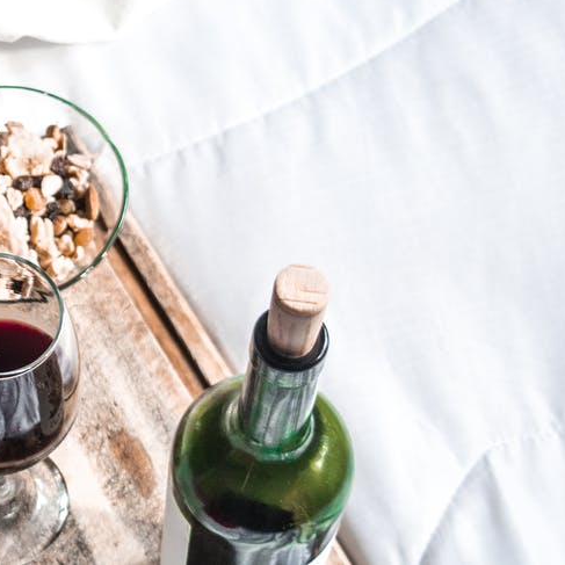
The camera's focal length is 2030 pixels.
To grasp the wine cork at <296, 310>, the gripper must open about 2.0 centimetres.
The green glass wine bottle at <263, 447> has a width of 7.6 centimetres.
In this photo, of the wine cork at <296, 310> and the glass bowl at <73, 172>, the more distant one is the glass bowl.
